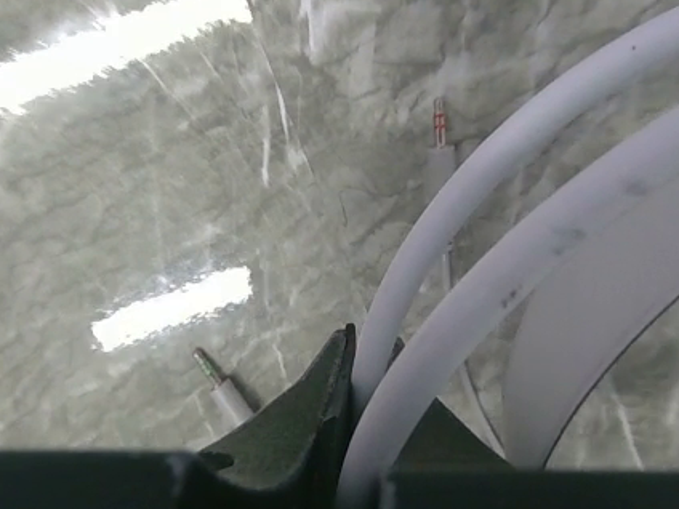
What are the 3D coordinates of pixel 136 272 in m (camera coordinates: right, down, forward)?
(-0.066, 0.006, 0.211)

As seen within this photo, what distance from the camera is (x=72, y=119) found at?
0.195 meters

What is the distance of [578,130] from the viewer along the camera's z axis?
200 mm

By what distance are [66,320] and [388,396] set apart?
16.7cm

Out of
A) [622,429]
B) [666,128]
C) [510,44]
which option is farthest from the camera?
[622,429]

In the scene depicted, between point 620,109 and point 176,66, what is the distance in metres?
0.140

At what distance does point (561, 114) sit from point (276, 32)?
120mm

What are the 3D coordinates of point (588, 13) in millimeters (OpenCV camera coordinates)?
(77, -75, 188)

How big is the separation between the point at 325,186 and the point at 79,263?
0.083 meters

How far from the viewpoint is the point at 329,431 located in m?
0.088

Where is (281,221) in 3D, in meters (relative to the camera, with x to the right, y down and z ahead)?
(-0.019, -0.011, 0.207)

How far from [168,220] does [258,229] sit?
2.8 centimetres

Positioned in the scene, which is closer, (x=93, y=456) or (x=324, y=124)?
(x=93, y=456)

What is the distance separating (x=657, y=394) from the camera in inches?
9.17

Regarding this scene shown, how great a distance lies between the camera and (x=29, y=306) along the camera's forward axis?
0.214 m

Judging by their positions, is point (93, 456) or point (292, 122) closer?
point (93, 456)

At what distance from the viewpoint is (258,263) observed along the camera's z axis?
0.211m

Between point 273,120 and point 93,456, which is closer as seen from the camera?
point 93,456

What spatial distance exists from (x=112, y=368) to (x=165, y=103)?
9.3cm

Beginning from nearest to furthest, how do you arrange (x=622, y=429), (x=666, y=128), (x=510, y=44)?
(x=666, y=128) → (x=510, y=44) → (x=622, y=429)

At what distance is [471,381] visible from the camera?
8.99 inches

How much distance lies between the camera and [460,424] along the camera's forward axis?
0.092 meters

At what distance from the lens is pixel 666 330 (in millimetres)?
224
